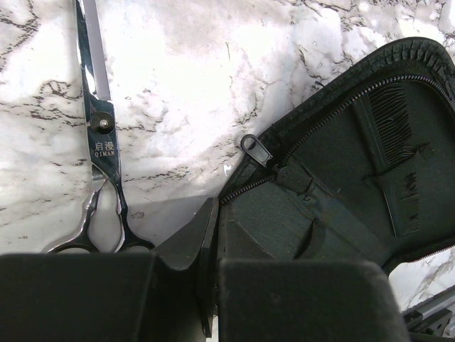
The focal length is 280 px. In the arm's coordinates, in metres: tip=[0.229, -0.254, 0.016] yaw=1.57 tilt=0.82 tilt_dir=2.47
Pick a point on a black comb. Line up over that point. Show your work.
Black comb: at (382, 127)
Spot straight below the gripper: (212, 206)
Gap right in the picture ≈ 0.090 m
Gap up in the picture ≈ 0.042 m
Picture right, in the arm's axes = (cos(yaw), sin(yaw)) = (cos(1.57), sin(1.57)) = (0.001, 1.000)
Picture up, in the arm's axes = (-sin(yaw), cos(yaw)) = (-1.000, 0.001)
Move = gap right · picture right + gap up · picture up = 0.090 · (0.001, 1.000) + 0.042 · (-1.000, 0.001) = (-0.042, 0.090) m
New position = tip + move = (0.229, -0.254) + (-0.042, 0.090) = (0.187, -0.164) m
Distance to move = √((-0.042)² + 0.090²) = 0.099 m
Lined up to begin with (within 0.02 m)? 0.099 ≥ 0.02, so no
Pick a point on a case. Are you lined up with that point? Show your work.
Case: at (333, 199)
Spot straight below the gripper: (212, 206)
Gap right in the picture ≈ 0.092 m
Gap up in the picture ≈ -0.011 m, after correcting for the viewing angle (in raw pixels, the point is above the landing spot)
Picture right, in the arm's axes = (cos(yaw), sin(yaw)) = (cos(1.57), sin(1.57)) = (0.001, 1.000)
Picture up, in the arm's axes = (-sin(yaw), cos(yaw)) = (-1.000, 0.001)
Move = gap right · picture right + gap up · picture up = 0.092 · (0.001, 1.000) + (-0.011) · (-1.000, 0.001) = (0.011, 0.092) m
New position = tip + move = (0.229, -0.254) + (0.011, 0.092) = (0.240, -0.162) m
Distance to move = √(0.011² + 0.092²) = 0.093 m
Lined up (within 0.02 m)? 0.093 ≥ 0.02, so no
